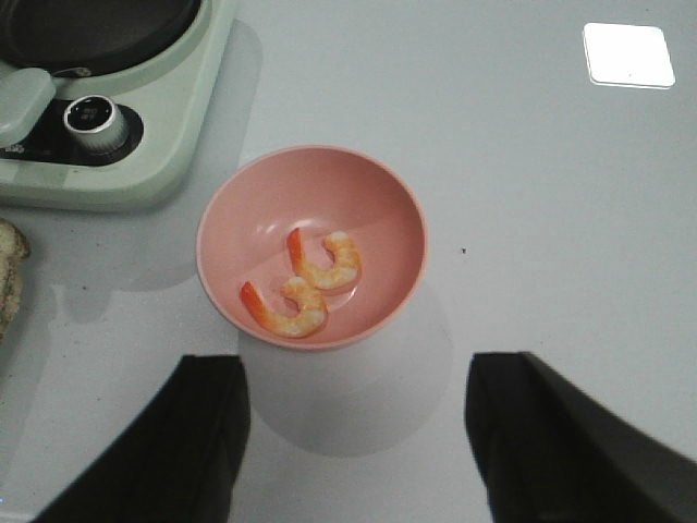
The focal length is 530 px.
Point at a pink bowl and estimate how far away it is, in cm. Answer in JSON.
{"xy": [322, 190], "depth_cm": 35.6}
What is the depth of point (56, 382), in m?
0.33
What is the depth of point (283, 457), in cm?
30.8
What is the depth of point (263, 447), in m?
0.31
